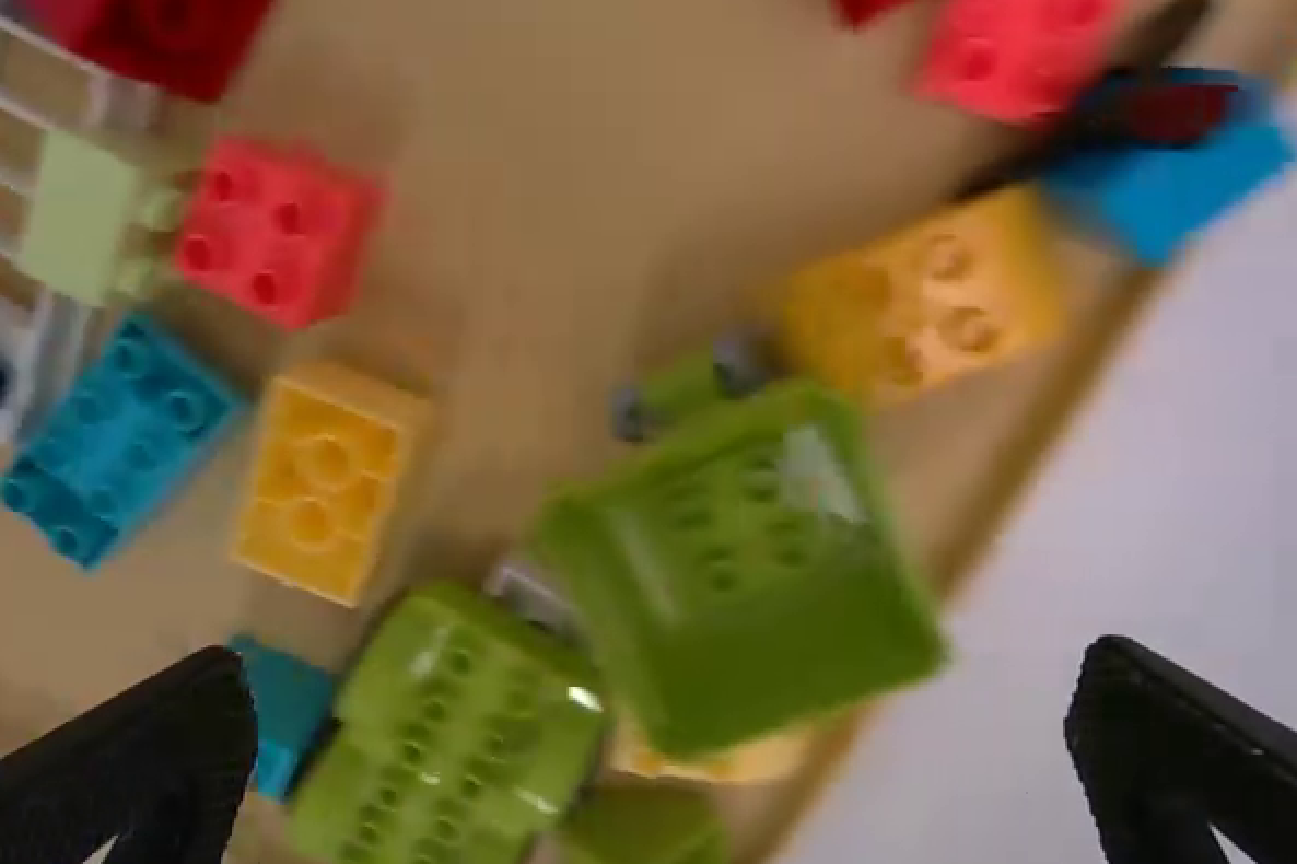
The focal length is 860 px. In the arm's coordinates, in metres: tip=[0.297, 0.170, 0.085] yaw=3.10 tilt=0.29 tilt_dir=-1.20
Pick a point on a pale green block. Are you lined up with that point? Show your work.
Pale green block: at (106, 195)
Going straight down, the gripper lands at: (712, 475)
Offset right in the picture ≈ -0.124 m
Offset up in the picture ≈ 0.057 m
Picture right, in the arm's axes = (cos(yaw), sin(yaw)) = (cos(3.10), sin(3.10)) = (-0.999, 0.042)
Picture up, in the arm's axes = (-sin(yaw), cos(yaw)) = (-0.042, -0.999)
Move = offset right * picture right + offset up * picture up = -0.124 * (-0.999, 0.042) + 0.057 * (-0.042, -0.999) = (0.121, -0.062) m
New position = tip + move = (0.297, 0.170) + (0.121, -0.062) = (0.418, 0.108) m
Distance to move = sqrt(0.121^2 + (-0.062)^2) = 0.136 m
Lined up (within 0.02 m)? 0.136 >= 0.02, so no
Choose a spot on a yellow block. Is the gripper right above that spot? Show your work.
Yellow block: at (340, 432)
Going straight down, the gripper lands at: (712, 475)
Offset right in the picture ≈ -0.085 m
Offset up in the picture ≈ 0.004 m
Picture right, in the arm's axes = (cos(yaw), sin(yaw)) = (cos(3.10), sin(3.10)) = (-0.999, 0.042)
Picture up, in the arm's axes = (-sin(yaw), cos(yaw)) = (-0.042, -0.999)
Move = offset right * picture right + offset up * picture up = -0.085 * (-0.999, 0.042) + 0.004 * (-0.042, -0.999) = (0.085, -0.008) m
New position = tip + move = (0.297, 0.170) + (0.085, -0.008) = (0.382, 0.162) m
Distance to move = sqrt(0.085^2 + (-0.008)^2) = 0.085 m
Lined up (within 0.02 m)? 0.085 >= 0.02, so no
